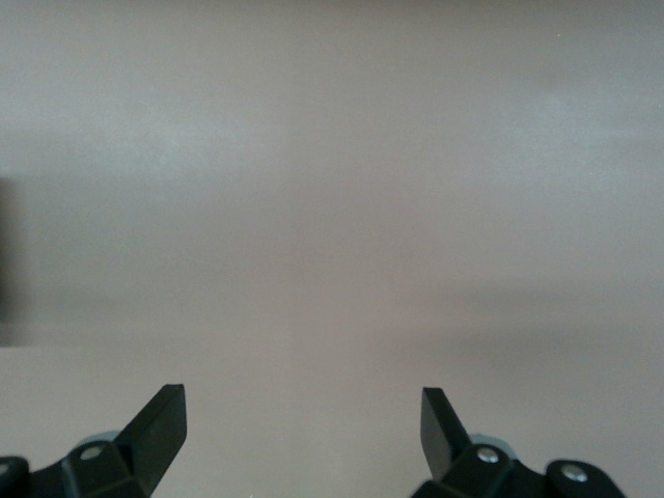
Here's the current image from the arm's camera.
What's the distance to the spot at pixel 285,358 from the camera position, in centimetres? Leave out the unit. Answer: 60
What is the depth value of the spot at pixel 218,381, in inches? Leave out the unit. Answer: 24
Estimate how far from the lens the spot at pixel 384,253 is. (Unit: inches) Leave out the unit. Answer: 23
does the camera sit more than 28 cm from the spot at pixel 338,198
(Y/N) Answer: Y
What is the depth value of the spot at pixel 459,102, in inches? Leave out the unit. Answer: 22
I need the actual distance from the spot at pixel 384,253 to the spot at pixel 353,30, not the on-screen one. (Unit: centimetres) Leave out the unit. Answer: 31
